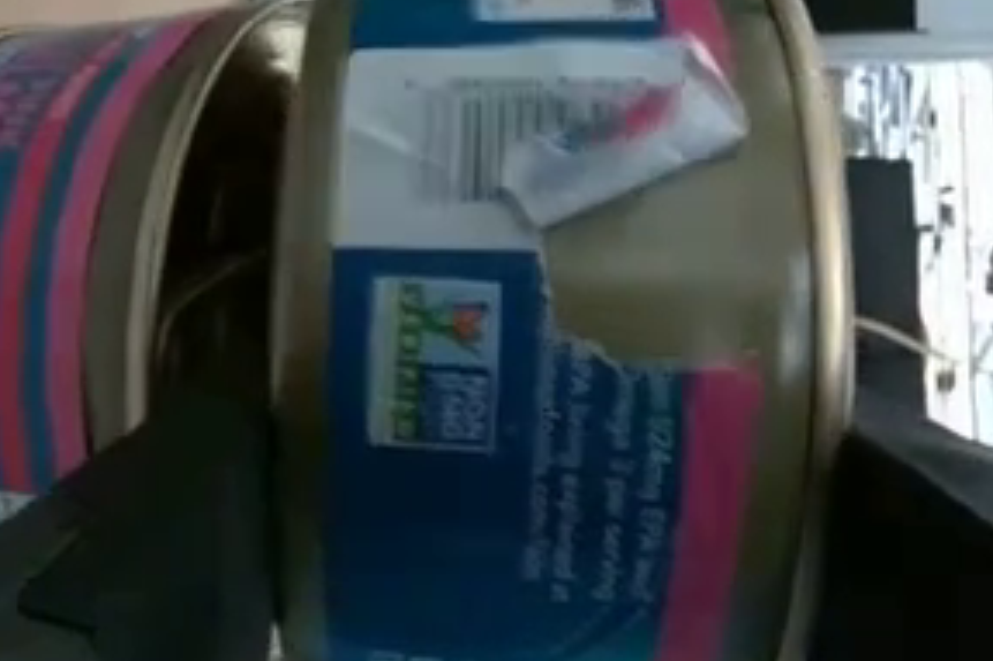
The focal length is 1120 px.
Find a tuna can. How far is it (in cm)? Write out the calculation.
Pixel: (562, 385)
Edges: (278, 347), (845, 347)
Size in pixels = 845 - 278 = 567 px
Actual size ≈ 4.5 cm
Distance = focal length × actual size / size in pixels = 1120 × 4.5 / 567 = 8.9 cm
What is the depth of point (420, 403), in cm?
8.9
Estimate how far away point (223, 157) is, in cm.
12.3
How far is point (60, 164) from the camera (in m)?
0.120
